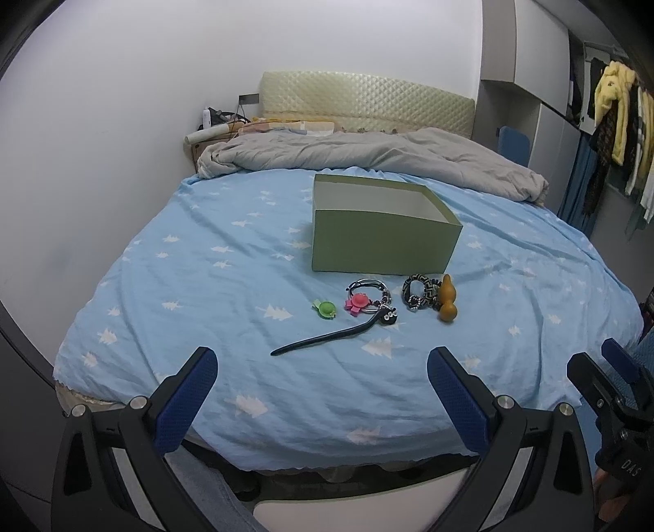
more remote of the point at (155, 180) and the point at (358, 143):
The point at (155, 180)
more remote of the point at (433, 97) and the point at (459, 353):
The point at (433, 97)
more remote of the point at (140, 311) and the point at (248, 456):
The point at (140, 311)
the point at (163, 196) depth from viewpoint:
122 centimetres
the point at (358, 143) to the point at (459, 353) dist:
87 centimetres
